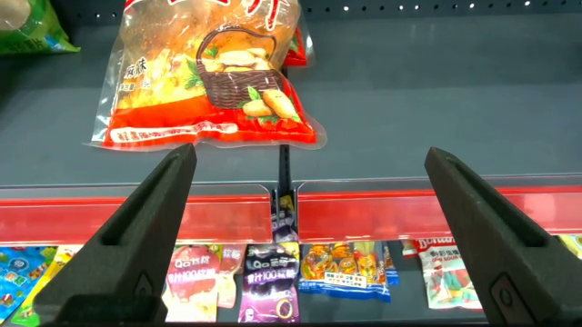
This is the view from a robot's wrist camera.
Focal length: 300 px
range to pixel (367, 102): 13.7 in
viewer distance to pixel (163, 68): 12.6 in
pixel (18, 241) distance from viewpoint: 11.9 in
